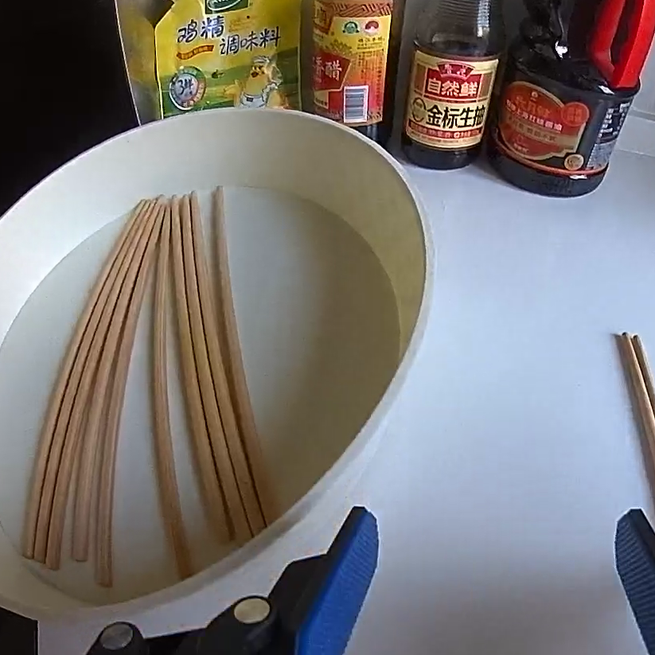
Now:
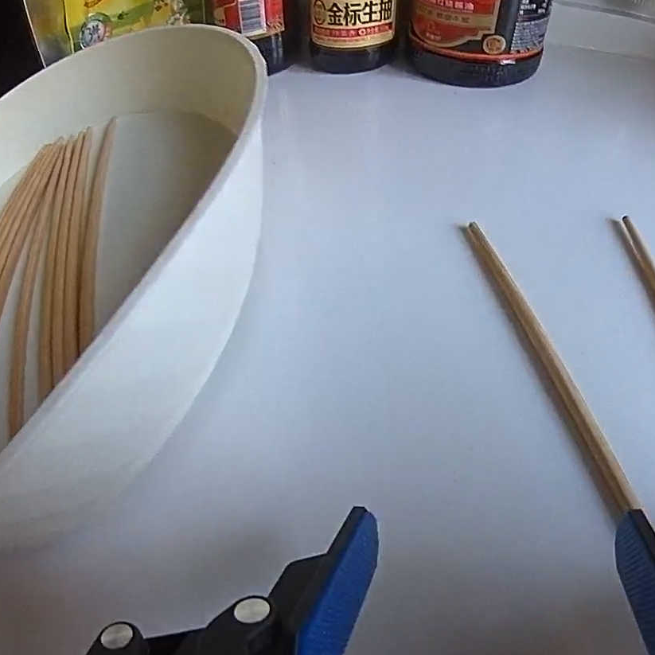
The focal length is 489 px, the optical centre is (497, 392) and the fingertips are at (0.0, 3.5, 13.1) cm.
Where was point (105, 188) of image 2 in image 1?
[225, 259]
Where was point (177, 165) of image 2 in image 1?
[302, 249]
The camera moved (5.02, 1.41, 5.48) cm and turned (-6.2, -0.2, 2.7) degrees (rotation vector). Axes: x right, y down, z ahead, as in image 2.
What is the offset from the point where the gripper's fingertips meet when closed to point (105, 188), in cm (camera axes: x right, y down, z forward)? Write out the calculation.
Same point in image 1: (225, 259)
Lens distortion: too large to triangulate
Estimated depth ~ 17.9 cm
Right of the camera ~ -20.8 cm
Down from the camera ~ -10.8 cm
From the fingertips = (right, down, depth) - fingertips = (-20.8, -10.8, 17.9) - (0.0, 3.5, 13.1) = (-20.8, -14.3, 4.8) cm
Between the fingers? no
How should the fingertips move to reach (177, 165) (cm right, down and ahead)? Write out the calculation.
Same point in image 1: (302, 249)
Lens distortion: too large to triangulate
Estimated depth ~ 19.1 cm
Right of the camera ~ -16.4 cm
Down from the camera ~ -11.7 cm
From the fingertips = (right, down, depth) - fingertips = (-16.4, -11.7, 19.1) - (0.0, 3.5, 13.1) = (-16.4, -15.2, 6.0) cm
Between the fingers? no
